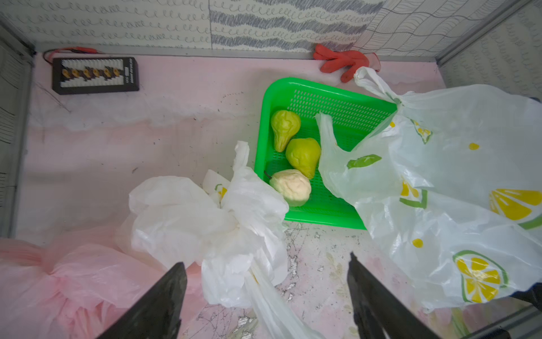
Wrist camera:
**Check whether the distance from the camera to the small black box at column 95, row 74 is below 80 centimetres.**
yes

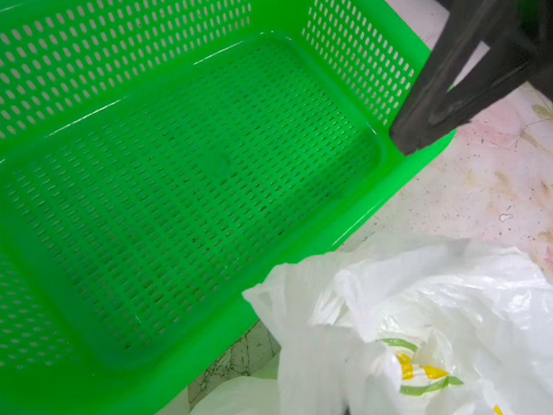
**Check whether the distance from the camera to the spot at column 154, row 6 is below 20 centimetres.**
no

